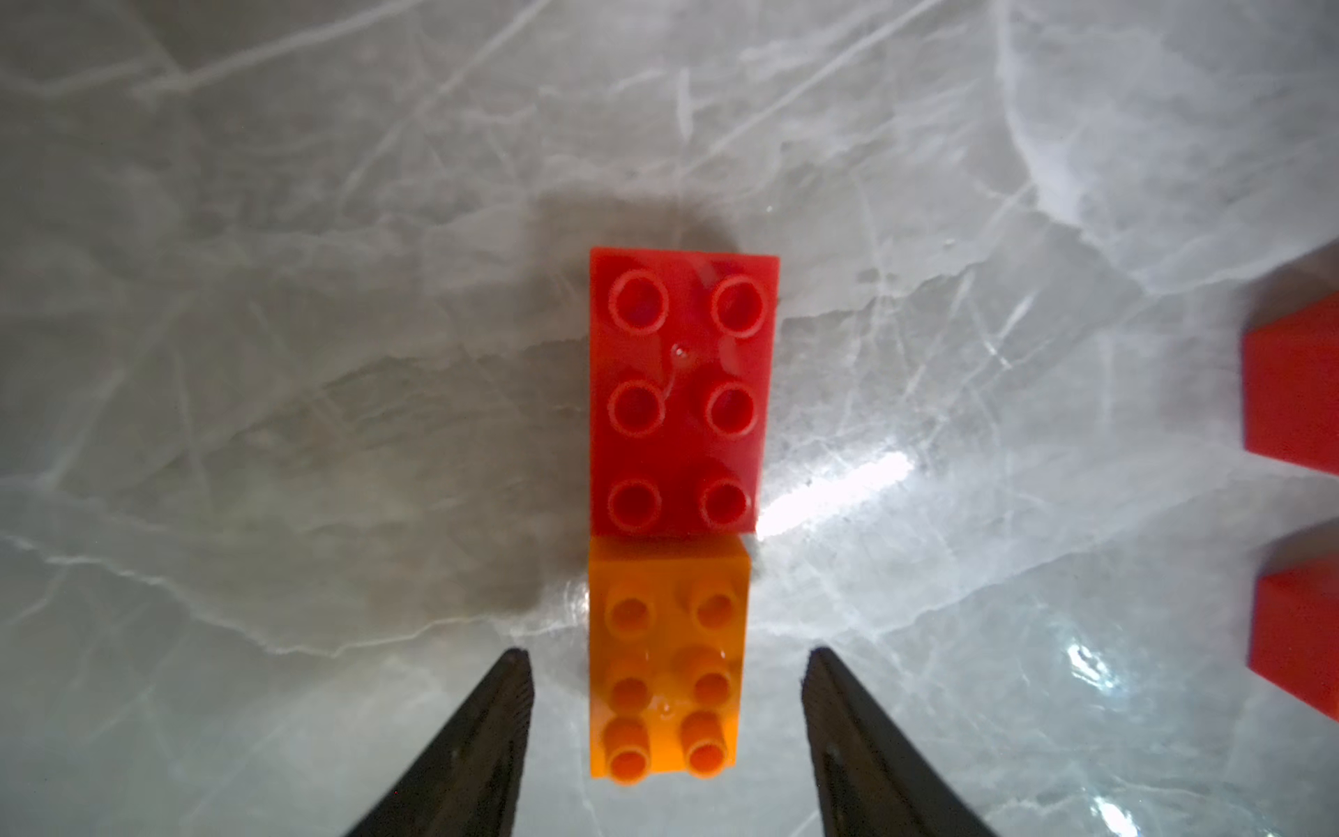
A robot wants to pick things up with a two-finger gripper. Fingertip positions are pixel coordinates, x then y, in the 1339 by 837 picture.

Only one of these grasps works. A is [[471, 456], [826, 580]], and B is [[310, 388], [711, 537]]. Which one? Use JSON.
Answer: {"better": "A", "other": "finger_hits_object"}

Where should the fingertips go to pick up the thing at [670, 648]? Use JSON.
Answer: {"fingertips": [[536, 515], [781, 510]]}

